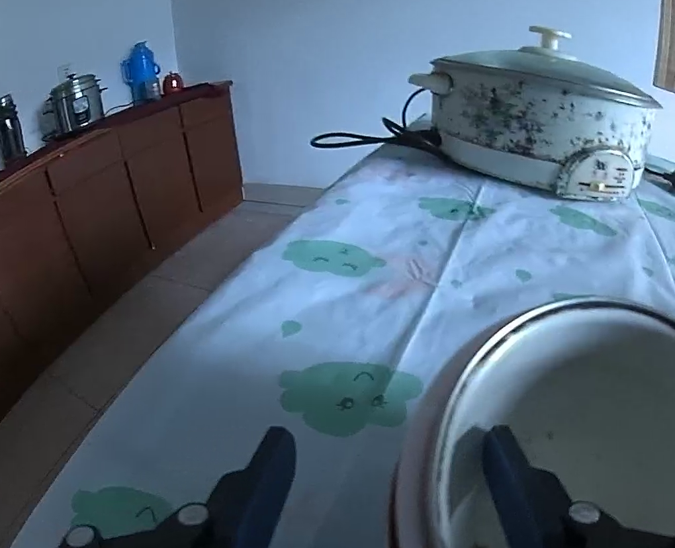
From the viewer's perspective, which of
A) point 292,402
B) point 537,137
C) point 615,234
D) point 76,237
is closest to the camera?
point 292,402

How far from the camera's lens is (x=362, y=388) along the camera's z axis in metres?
0.181

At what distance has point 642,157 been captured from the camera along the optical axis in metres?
0.344

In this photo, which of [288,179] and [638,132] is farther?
[288,179]

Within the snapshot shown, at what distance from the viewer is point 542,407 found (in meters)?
0.107

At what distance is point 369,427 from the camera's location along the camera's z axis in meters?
0.163

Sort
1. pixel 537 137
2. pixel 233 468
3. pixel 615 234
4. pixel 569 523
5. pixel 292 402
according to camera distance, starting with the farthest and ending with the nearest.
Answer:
pixel 537 137 → pixel 615 234 → pixel 292 402 → pixel 233 468 → pixel 569 523

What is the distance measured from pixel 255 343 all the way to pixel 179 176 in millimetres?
2019

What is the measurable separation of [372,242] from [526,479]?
233 millimetres

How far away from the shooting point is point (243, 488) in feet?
0.267

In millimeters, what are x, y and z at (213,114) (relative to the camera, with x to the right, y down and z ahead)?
(-710, -907, 2093)

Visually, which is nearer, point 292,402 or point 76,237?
point 292,402

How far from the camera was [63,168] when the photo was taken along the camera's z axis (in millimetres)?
1342

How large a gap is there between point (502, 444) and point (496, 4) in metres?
1.884

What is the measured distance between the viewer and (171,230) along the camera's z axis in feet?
6.597

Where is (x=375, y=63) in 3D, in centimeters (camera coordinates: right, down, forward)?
(15.2, -103.0, 177.4)

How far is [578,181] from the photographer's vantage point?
1.104ft

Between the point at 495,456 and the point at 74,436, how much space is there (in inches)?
58.67

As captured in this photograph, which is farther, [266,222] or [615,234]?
[266,222]

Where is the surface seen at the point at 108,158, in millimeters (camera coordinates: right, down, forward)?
(-1017, -538, 1539)

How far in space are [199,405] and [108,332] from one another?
65.72 inches

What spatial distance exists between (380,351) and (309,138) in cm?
211.6

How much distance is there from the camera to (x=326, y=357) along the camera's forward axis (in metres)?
0.200
